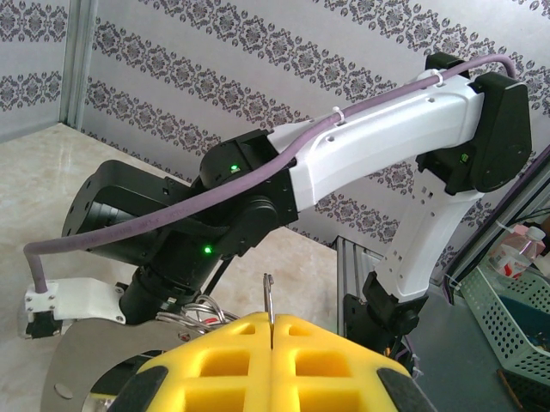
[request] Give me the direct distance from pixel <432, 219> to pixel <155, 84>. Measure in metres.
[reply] 0.659 metres
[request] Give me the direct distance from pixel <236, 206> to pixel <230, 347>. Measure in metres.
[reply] 0.179 metres
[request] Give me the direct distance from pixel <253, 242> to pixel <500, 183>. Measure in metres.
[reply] 0.258 metres
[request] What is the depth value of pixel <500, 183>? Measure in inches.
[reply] 13.2 inches
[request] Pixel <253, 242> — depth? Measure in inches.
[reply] 10.4 inches
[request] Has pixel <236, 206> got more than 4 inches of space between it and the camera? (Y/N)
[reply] Y
